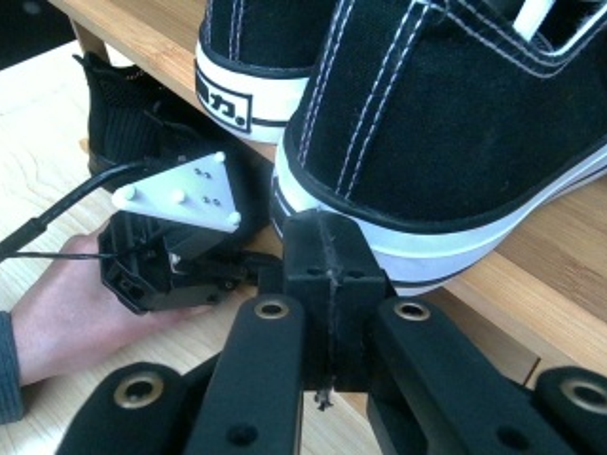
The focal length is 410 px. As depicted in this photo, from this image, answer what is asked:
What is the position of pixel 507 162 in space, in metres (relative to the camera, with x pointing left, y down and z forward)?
(-0.058, -0.019, 0.122)

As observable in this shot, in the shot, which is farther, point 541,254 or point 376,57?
point 541,254

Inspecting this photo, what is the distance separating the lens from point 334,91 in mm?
121

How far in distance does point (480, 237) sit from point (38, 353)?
0.817 ft

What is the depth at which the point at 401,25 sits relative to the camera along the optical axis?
0.10 m

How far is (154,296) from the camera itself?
23.5 cm

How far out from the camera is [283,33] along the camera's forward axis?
0.14 m

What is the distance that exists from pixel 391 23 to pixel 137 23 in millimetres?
175

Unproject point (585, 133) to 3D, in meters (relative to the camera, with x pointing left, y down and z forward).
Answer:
(-0.086, -0.029, 0.131)

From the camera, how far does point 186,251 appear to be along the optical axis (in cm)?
23.9

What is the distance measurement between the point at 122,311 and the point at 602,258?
9.78 inches

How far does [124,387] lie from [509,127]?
4.41 inches

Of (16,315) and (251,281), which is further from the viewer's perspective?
(251,281)

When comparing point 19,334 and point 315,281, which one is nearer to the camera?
point 315,281

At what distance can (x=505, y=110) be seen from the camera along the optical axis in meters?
0.11

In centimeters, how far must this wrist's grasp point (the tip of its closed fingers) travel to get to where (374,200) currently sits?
2.5

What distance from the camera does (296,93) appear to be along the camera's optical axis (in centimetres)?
15.4

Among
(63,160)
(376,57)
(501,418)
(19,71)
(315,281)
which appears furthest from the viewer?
(19,71)

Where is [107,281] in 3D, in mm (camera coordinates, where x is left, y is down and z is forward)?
(115, 32, 234)

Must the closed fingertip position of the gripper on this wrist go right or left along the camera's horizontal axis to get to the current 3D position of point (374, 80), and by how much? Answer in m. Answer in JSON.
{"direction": "right", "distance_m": 0.018}

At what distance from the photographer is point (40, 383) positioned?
282 millimetres

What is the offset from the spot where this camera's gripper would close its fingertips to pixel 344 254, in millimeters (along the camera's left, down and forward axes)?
(-7, -1, -24)

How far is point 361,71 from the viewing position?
112 millimetres

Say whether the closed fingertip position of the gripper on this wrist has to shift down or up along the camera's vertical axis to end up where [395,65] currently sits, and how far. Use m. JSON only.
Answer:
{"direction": "up", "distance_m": 0.048}

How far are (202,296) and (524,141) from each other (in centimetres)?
21.0

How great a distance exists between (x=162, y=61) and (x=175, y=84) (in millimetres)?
17

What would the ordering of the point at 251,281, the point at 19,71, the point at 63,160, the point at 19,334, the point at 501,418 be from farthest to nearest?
1. the point at 19,71
2. the point at 63,160
3. the point at 251,281
4. the point at 19,334
5. the point at 501,418
